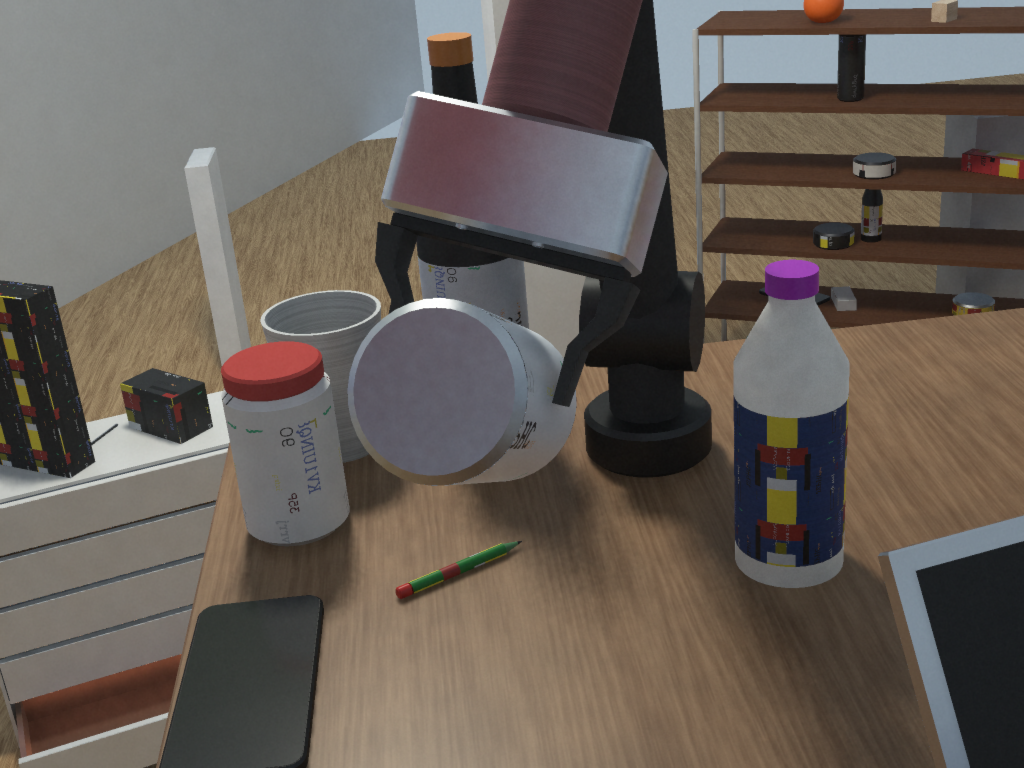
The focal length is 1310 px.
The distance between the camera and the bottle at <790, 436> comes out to 74.5 centimetres.
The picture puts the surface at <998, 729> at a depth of 47.6 centimetres.
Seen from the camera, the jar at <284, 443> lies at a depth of 83.9 centimetres.
